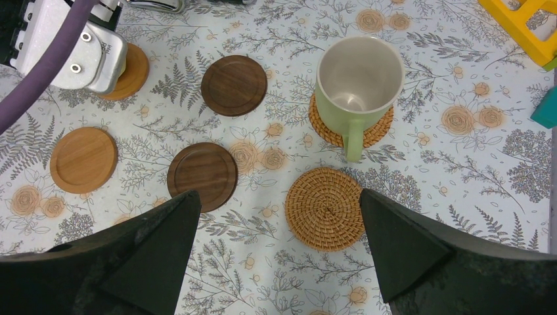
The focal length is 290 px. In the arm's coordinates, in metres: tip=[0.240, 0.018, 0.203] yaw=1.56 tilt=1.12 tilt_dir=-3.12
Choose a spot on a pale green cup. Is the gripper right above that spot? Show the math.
Pale green cup: at (360, 68)
Where the gripper would land: (293, 216)
Gap right in the picture ≈ 0.076 m
Gap up in the picture ≈ 0.154 m
Picture right, in the arm's axes = (cos(yaw), sin(yaw)) = (cos(1.56), sin(1.56)) = (0.011, 1.000)
Picture up, in the arm's axes = (-sin(yaw), cos(yaw)) = (-1.000, 0.011)
Move = gap right × picture right + gap up × picture up = 0.076 × (0.011, 1.000) + 0.154 × (-1.000, 0.011) = (-0.153, 0.078) m
New position = tip + move = (0.240, 0.018) + (-0.153, 0.078) = (0.087, 0.096) m
Distance to move = √((-0.153)² + 0.078²) = 0.172 m
Lined up (within 0.02 m)? 0.172 ≥ 0.02, so no
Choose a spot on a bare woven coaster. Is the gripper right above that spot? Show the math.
Bare woven coaster: at (322, 207)
Where the gripper would land: (293, 216)
Gap right in the picture ≈ 0.034 m
Gap up in the picture ≈ 0.011 m
Picture right, in the arm's axes = (cos(yaw), sin(yaw)) = (cos(1.56), sin(1.56)) = (0.011, 1.000)
Picture up, in the arm's axes = (-sin(yaw), cos(yaw)) = (-1.000, 0.011)
Move = gap right × picture right + gap up × picture up = 0.034 × (0.011, 1.000) + 0.011 × (-1.000, 0.011) = (-0.011, 0.034) m
New position = tip + move = (0.240, 0.018) + (-0.011, 0.034) = (0.229, 0.052) m
Distance to move = √((-0.011)² + 0.034²) = 0.036 m
Lined up (within 0.02 m)? 0.036 ≥ 0.02, so no
